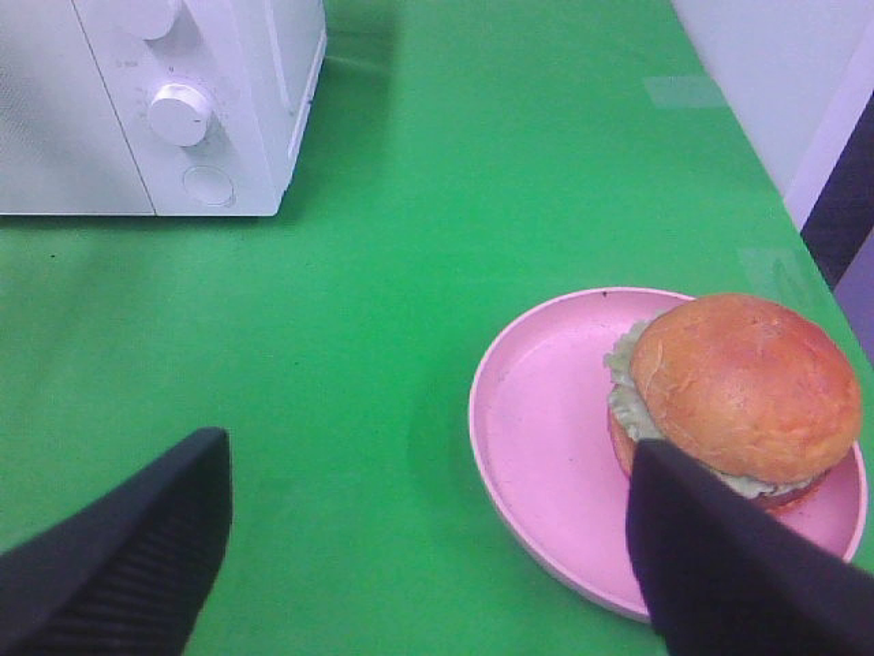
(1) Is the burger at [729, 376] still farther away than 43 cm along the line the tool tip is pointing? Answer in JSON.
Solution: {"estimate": false}
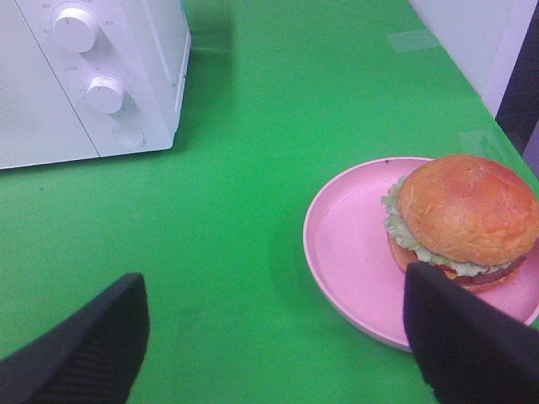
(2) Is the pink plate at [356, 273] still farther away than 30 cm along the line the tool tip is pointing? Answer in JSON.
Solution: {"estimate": false}
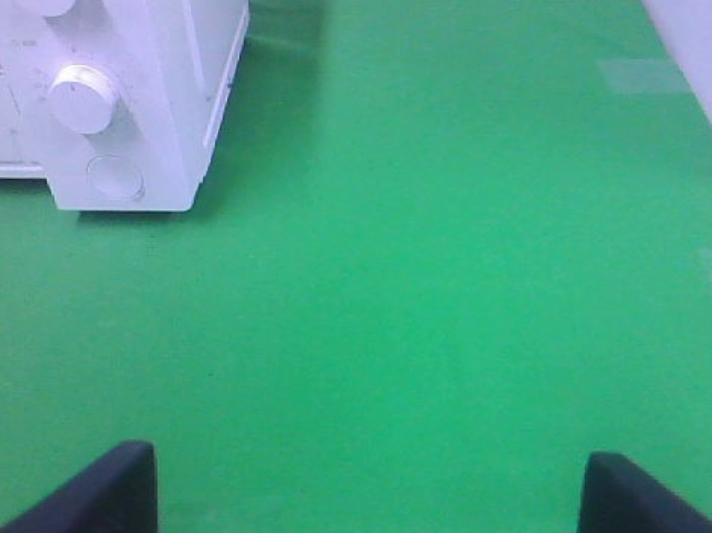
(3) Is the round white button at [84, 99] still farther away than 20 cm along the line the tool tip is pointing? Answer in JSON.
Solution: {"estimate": true}
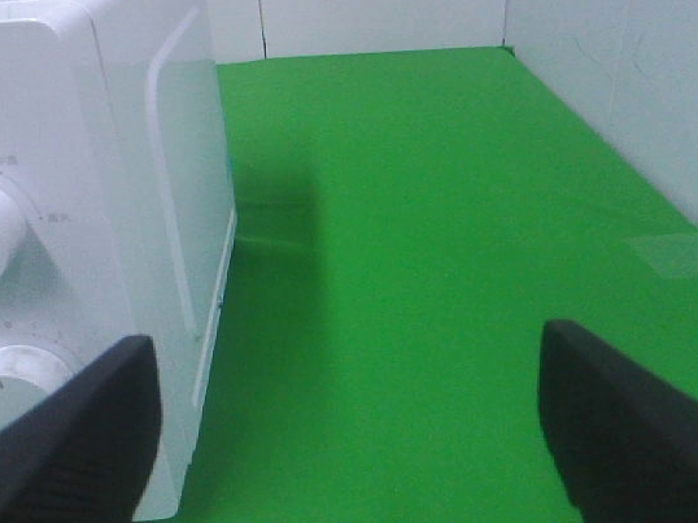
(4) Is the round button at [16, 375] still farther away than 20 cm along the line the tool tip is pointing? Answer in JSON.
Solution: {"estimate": false}
